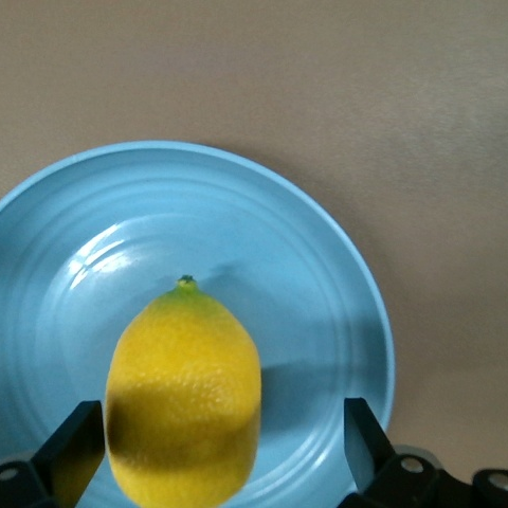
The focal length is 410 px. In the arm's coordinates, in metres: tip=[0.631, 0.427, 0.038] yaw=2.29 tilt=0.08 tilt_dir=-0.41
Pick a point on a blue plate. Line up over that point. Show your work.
Blue plate: pixel (100, 232)
Where the gripper would land: (225, 404)
Offset right in the image ≈ -0.059 m
Offset up in the image ≈ 0.068 m
Image right, in the arm's axes = (cos(yaw), sin(yaw)) = (cos(2.29), sin(2.29)) = (-0.659, 0.752)
Image up, in the arm's axes = (-sin(yaw), cos(yaw)) = (-0.752, -0.659)
Move = offset right · image right + offset up · image up = -0.059 · (-0.659, 0.752) + 0.068 · (-0.752, -0.659) = (-0.012, -0.089) m
Goal = tip + move = (0.631, 0.427) + (-0.012, -0.089) = (0.619, 0.338) m
Distance to move = √((-0.012)² + (-0.089)²) = 0.090 m
Already lined up (within 0.02 m)? 0.090 ≥ 0.02, so no
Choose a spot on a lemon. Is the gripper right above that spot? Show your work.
Lemon: pixel (184, 375)
Where the gripper would land: (225, 404)
Offset right in the image ≈ -0.012 m
Offset up in the image ≈ 0.021 m
Image right, in the arm's axes = (cos(yaw), sin(yaw)) = (cos(2.29), sin(2.29)) = (-0.659, 0.752)
Image up, in the arm's axes = (-sin(yaw), cos(yaw)) = (-0.752, -0.659)
Move = offset right · image right + offset up · image up = -0.012 · (-0.659, 0.752) + 0.021 · (-0.752, -0.659) = (-0.008, -0.023) m
Goal = tip + move = (0.631, 0.427) + (-0.008, -0.023) = (0.623, 0.404) m
Distance to move = √((-0.008)² + (-0.023)²) = 0.024 m
Lined up (within 0.02 m)? 0.024 ≥ 0.02, so no
